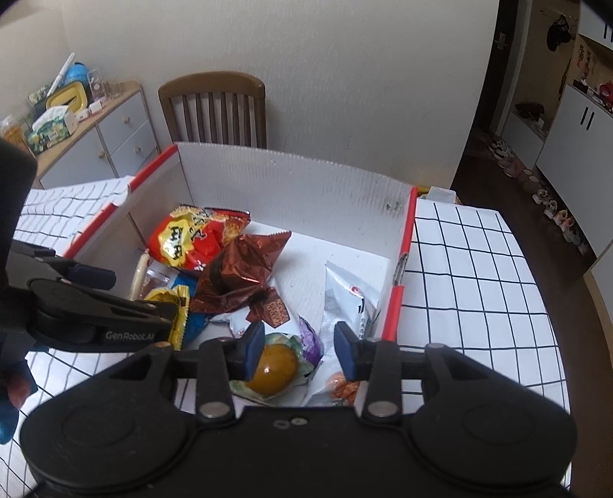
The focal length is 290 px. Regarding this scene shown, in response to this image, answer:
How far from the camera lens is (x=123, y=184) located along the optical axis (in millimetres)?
415

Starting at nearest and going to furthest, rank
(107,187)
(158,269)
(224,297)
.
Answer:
1. (224,297)
2. (158,269)
3. (107,187)

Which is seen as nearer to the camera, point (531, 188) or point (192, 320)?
point (192, 320)

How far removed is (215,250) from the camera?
294 mm

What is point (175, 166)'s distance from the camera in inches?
12.33

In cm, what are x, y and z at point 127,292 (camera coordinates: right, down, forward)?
(-20.3, 3.6, 28.9)

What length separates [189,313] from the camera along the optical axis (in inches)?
10.04

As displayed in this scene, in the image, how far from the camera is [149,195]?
0.286m

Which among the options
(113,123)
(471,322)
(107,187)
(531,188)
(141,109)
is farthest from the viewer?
(531,188)

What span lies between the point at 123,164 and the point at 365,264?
0.944 m

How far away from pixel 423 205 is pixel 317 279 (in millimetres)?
206

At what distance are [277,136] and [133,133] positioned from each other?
56.3 centimetres

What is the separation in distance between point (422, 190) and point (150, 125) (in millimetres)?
1177

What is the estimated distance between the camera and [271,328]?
241 millimetres

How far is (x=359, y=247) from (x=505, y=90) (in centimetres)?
284.3

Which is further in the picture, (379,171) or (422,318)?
(379,171)

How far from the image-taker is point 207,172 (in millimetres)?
322

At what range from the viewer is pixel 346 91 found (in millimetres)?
861

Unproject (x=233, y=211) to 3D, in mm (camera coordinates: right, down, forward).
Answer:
(-78, -58, 322)

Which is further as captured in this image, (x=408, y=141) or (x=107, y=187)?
(x=408, y=141)

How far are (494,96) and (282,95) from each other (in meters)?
2.408

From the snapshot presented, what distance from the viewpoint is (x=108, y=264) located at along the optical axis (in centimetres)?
25.1

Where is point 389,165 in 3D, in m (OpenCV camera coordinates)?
(0.365, -0.394, 1.087)
